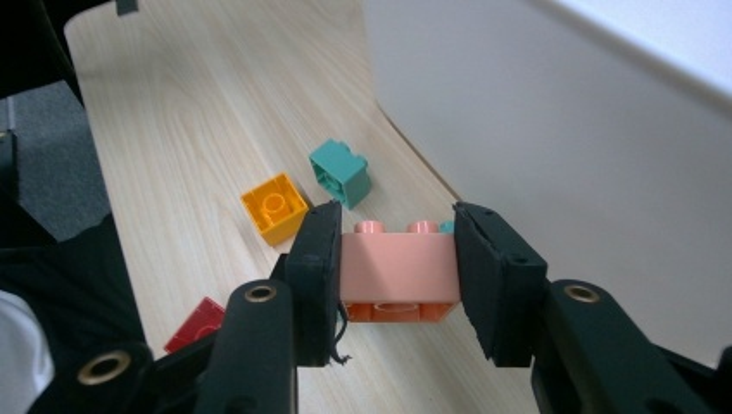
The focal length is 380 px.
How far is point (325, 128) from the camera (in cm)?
28.0
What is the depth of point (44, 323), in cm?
26.7
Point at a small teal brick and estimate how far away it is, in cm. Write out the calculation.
Position in the image: (339, 168)
Opposite edges: (319, 148), (364, 193)
Size in the image = √((364 - 319)² + (193 - 148)²) = 64 px
Real size ≈ 4.0 cm
Distance from the camera = focal length × real size / size in the image = 380 × 4.0 / 64 = 23.8 cm
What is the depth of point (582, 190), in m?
0.130
